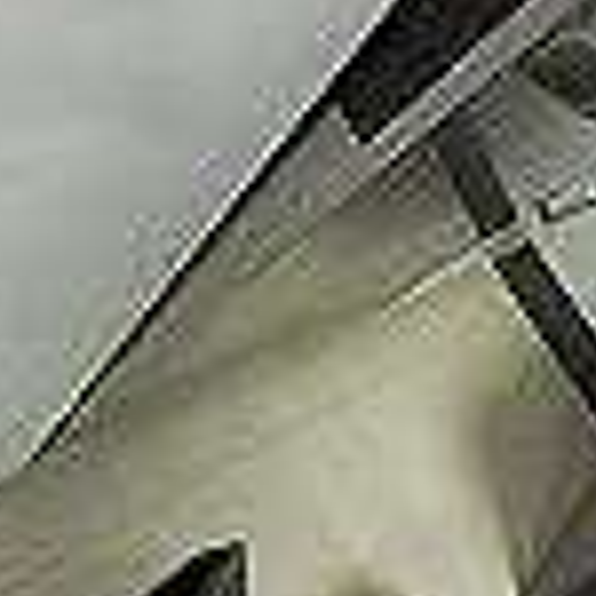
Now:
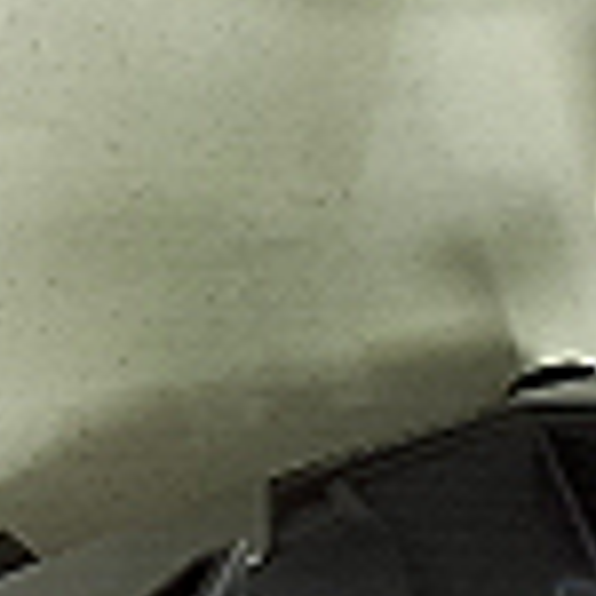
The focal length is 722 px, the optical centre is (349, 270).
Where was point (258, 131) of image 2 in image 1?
[123, 502]
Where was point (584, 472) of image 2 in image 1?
out of view
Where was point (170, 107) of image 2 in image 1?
[44, 511]
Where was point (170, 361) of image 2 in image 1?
out of view
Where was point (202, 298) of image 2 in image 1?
out of view
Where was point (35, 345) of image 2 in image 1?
out of view
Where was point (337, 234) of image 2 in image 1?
hidden
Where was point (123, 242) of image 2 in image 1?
out of view
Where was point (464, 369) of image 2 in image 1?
out of view
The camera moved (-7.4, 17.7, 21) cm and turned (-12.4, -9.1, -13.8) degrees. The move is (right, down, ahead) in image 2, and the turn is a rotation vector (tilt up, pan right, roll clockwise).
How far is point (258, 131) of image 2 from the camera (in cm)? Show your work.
Same point in image 1: (123, 502)
Lens distortion: small
Corrected for the turn = (123, 502) rotated by (12.4, 9.1, 13.8) degrees = (222, 292)
Disparity in y = 292 - 131 = 161 px
Pixels from centre = 292 - 270 = 22 px
Depth = (focal length · move down - pixels from centre · move ahead) / disparity = (722 · 17.7 - 22 · 21) / 161 = (12779.4 - 462) / 161 = 12317.4 / 161 = 76.5 cm
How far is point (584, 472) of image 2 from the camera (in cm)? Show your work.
Same point in image 1: out of view, so can't triangulate
Estimated depth ≈ 52.7 cm
